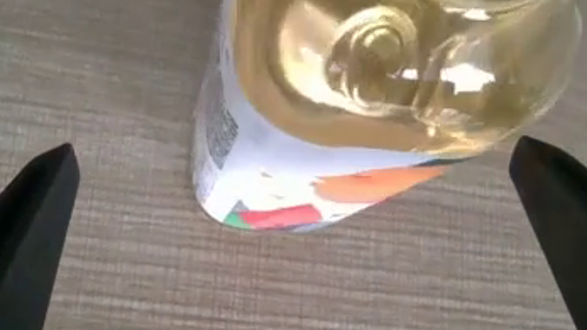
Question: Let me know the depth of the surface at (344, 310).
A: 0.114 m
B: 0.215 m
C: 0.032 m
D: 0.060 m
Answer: B

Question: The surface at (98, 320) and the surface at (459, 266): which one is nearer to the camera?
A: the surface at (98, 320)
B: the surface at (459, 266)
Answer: A

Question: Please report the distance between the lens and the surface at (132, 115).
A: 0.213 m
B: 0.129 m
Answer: A

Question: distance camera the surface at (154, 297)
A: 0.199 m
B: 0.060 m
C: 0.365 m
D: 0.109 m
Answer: A

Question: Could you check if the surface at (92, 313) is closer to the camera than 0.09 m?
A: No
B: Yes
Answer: A

